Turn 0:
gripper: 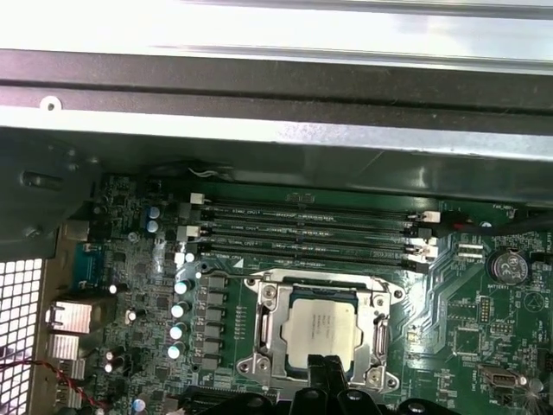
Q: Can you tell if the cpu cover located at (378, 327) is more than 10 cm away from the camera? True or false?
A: true
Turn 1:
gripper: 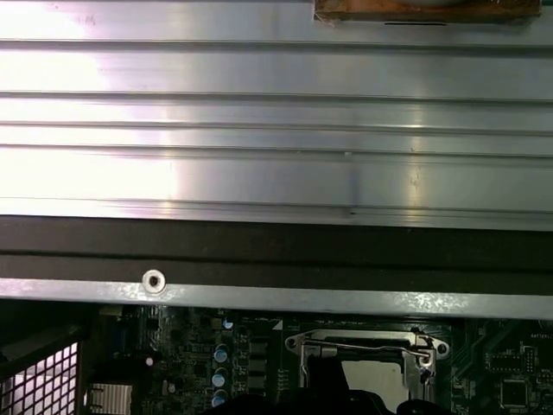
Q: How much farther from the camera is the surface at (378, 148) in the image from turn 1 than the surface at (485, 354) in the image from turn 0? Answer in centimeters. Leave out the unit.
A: 4.0
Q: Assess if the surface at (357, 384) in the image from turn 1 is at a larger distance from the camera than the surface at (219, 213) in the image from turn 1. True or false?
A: false
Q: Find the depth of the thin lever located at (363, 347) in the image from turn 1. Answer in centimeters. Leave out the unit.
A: 21.3
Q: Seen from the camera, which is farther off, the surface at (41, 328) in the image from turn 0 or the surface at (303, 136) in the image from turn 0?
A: surface at (41, 328) in the image from turn 0
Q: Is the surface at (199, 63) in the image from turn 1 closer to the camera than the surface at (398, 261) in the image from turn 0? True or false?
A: false
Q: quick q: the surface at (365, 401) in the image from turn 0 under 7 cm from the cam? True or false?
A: false
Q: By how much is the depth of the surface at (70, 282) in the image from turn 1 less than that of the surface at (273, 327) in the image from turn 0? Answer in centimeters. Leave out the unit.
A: 13.9
